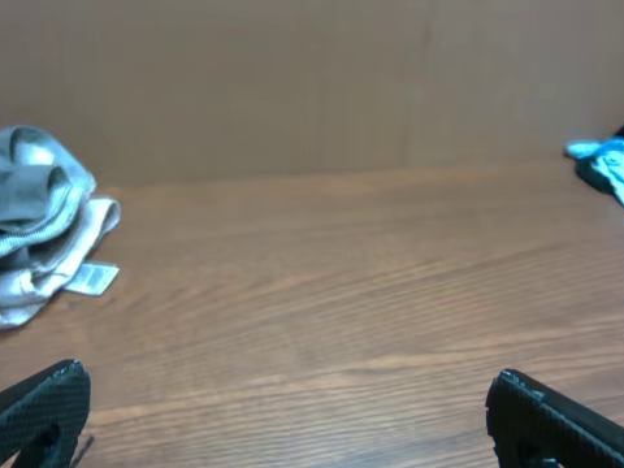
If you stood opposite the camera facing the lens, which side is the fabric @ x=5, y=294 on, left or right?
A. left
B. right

B

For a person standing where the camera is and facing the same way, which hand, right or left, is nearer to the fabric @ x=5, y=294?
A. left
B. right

A

